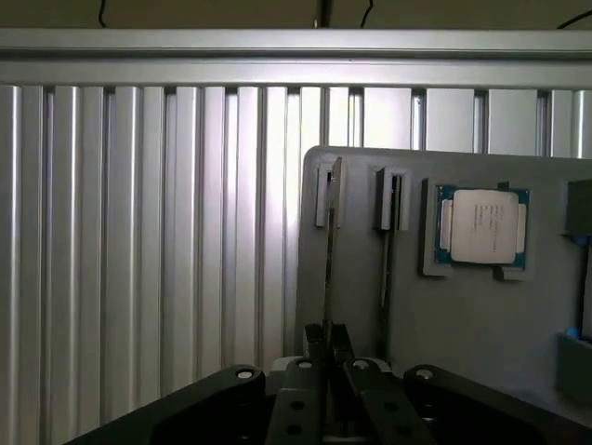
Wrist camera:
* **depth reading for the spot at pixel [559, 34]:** 22.4 centimetres
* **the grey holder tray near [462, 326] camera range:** 21.9 centimetres
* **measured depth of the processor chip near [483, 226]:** 20.5 centimetres
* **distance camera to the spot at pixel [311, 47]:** 22.8 centimetres
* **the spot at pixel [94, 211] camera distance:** 23.4 centimetres
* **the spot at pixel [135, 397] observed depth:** 23.2 centimetres
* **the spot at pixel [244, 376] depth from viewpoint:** 9.9 centimetres
